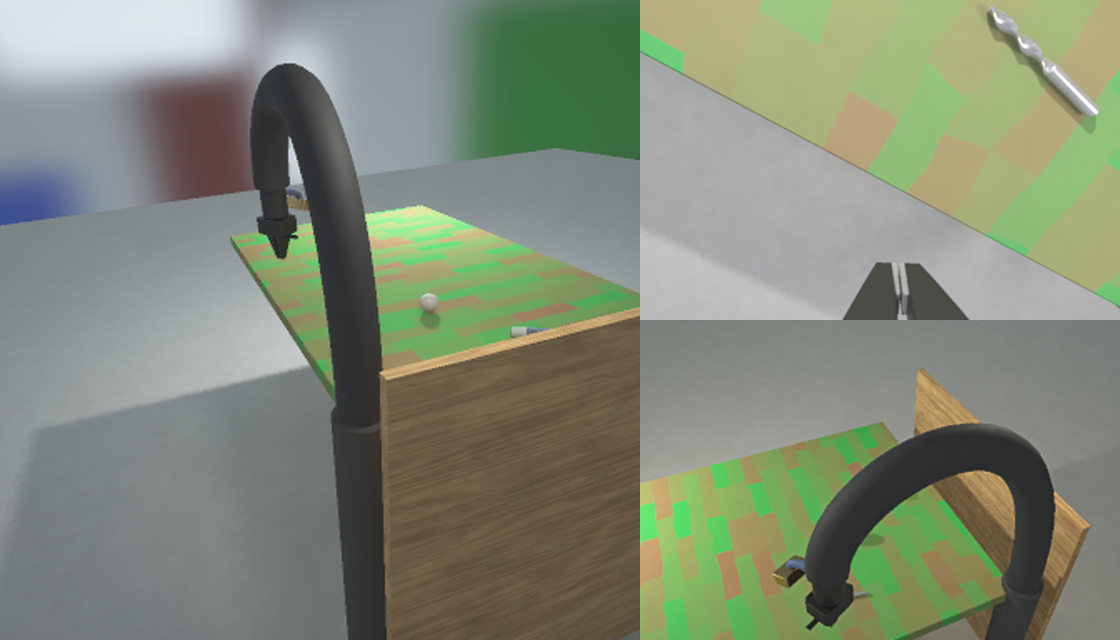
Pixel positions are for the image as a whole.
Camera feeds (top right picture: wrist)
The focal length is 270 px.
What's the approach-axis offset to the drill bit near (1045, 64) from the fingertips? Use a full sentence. Measured along the approach axis, the fingertips are short of the drill bit near (1045, 64) by 119 millimeters.
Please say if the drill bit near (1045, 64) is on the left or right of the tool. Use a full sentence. To center on the drill bit near (1045, 64), the arm must translate right.
